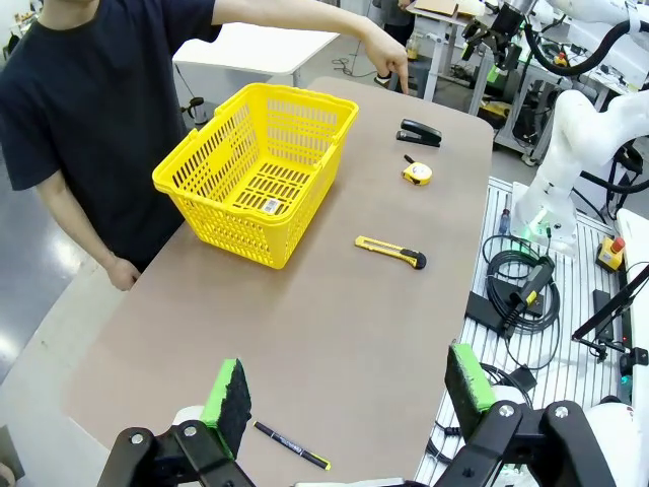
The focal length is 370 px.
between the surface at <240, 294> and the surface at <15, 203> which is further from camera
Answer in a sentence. As for the surface at <240, 294> and the surface at <15, 203>, the farther away is the surface at <15, 203>.
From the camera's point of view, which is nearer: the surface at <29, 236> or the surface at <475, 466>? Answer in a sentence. For the surface at <29, 236> versus the surface at <475, 466>, closer to the camera is the surface at <475, 466>.
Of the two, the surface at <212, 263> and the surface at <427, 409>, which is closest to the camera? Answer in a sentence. Of the surface at <427, 409> and the surface at <212, 263>, the one nearer the lens is the surface at <427, 409>.
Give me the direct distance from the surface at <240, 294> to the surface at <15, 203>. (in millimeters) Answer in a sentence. Going straight from the surface at <240, 294> to the surface at <15, 203> covers 2563 mm.
